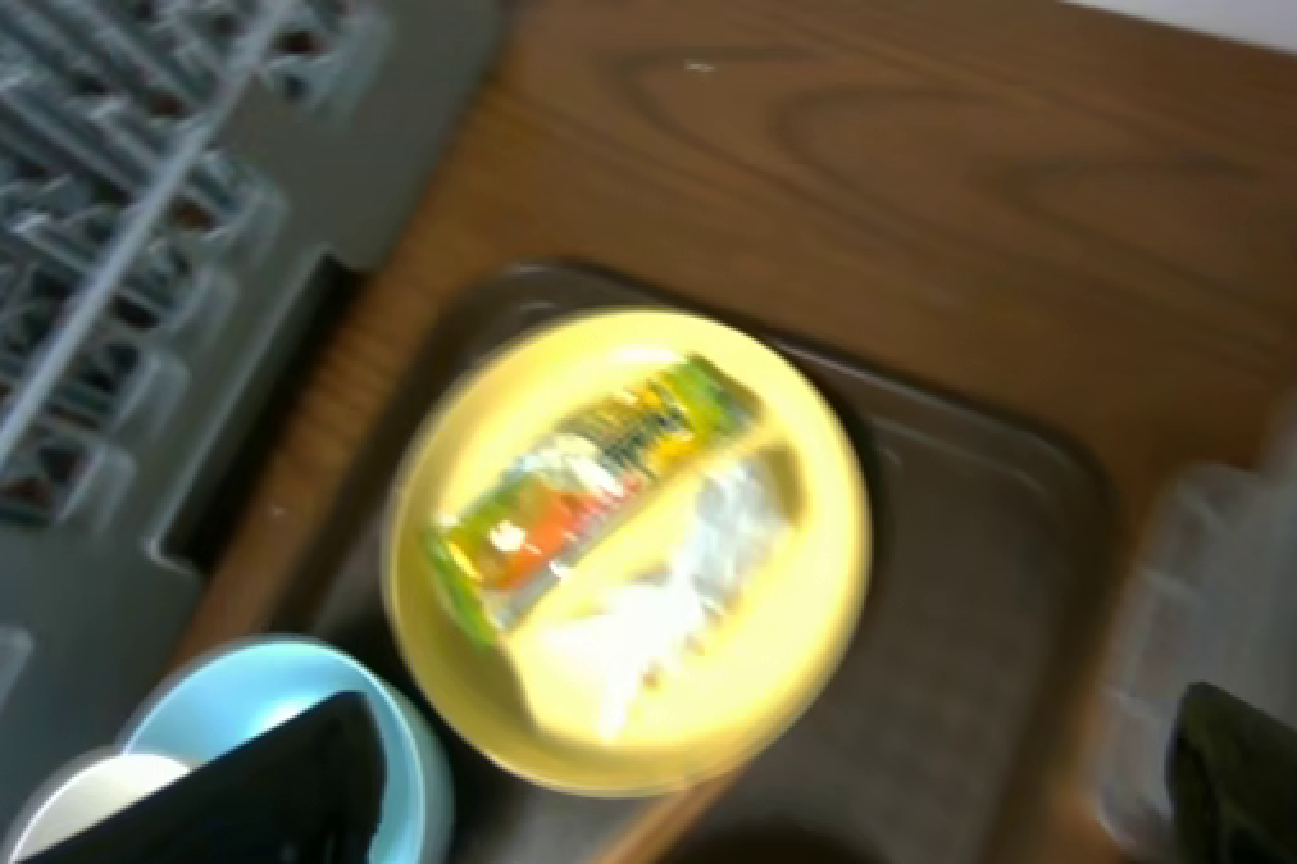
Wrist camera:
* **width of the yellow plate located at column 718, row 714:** 18.8 cm
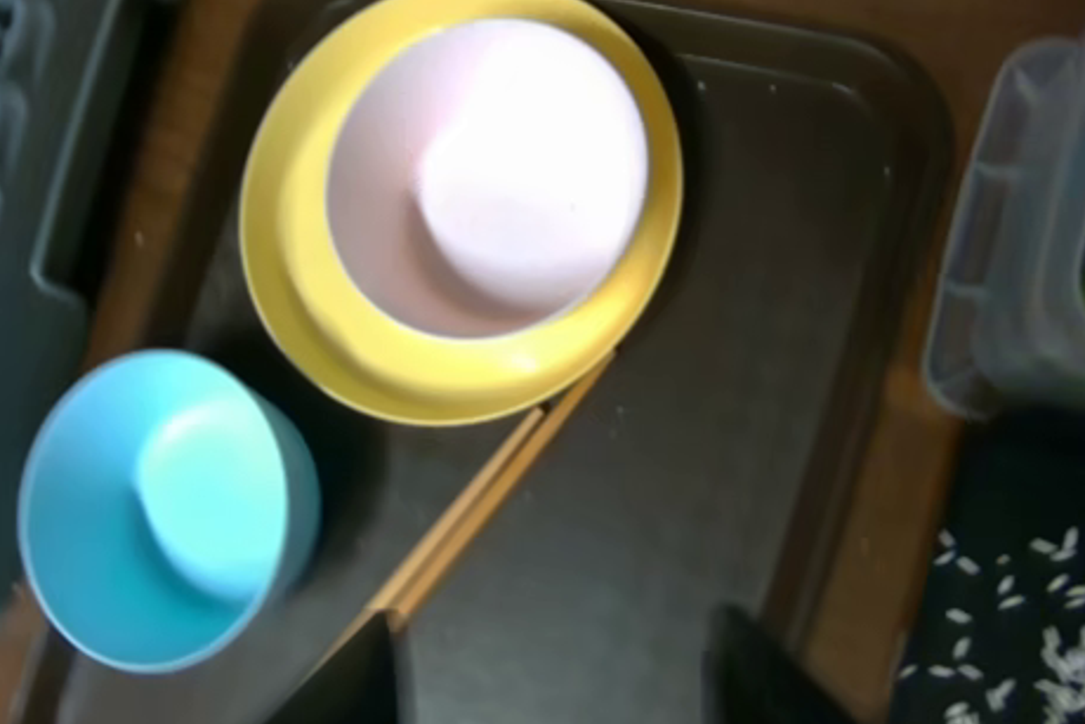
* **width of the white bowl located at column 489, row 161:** 11.9 cm
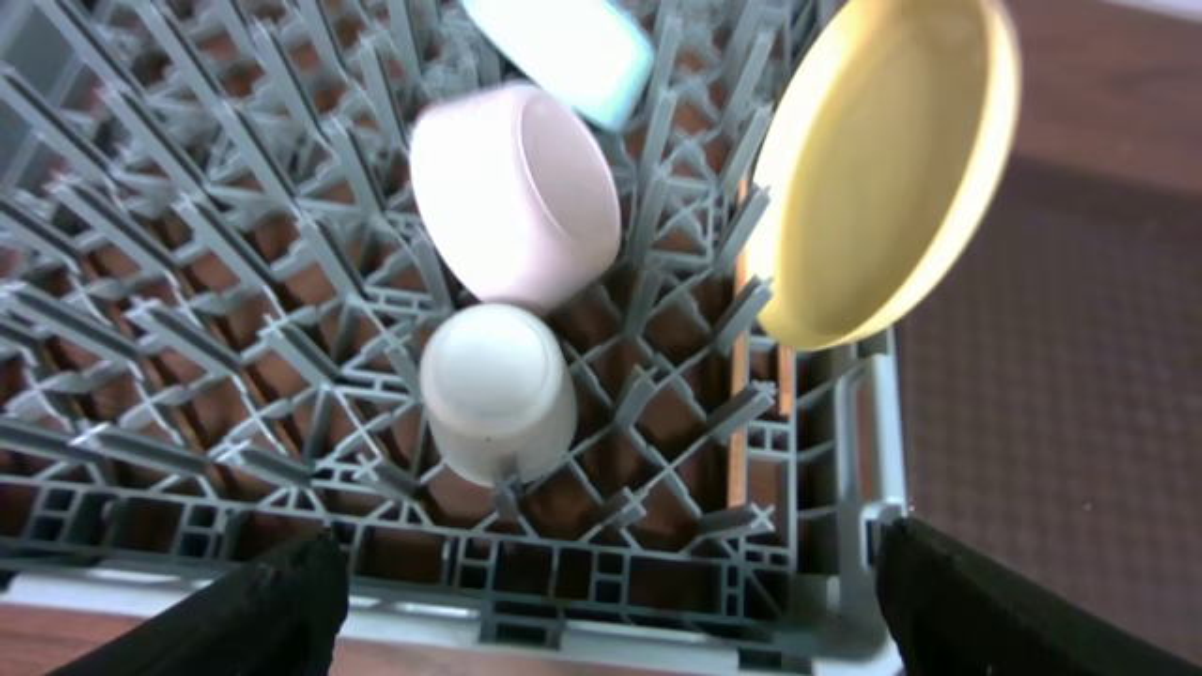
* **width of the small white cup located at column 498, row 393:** 5.7 cm
